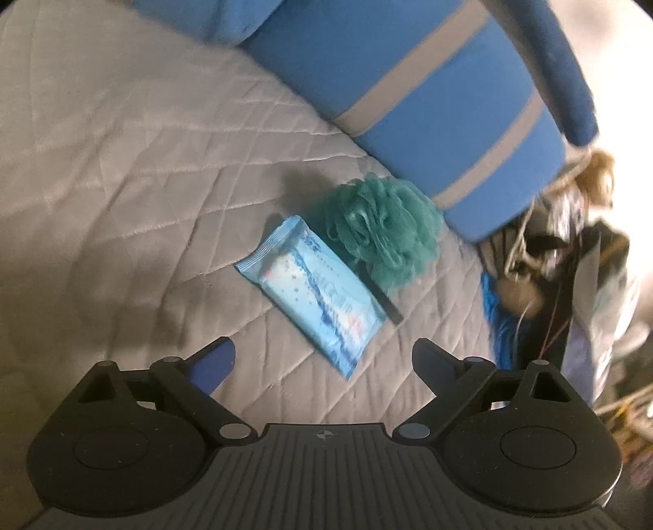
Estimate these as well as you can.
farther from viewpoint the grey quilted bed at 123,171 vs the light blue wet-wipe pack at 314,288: the light blue wet-wipe pack
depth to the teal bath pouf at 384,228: 23.7 centimetres
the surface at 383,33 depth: 28.9 centimetres
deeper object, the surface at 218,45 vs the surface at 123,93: the surface at 218,45
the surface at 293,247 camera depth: 22.6 centimetres
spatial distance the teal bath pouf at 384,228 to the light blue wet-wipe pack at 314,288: 7.3 centimetres
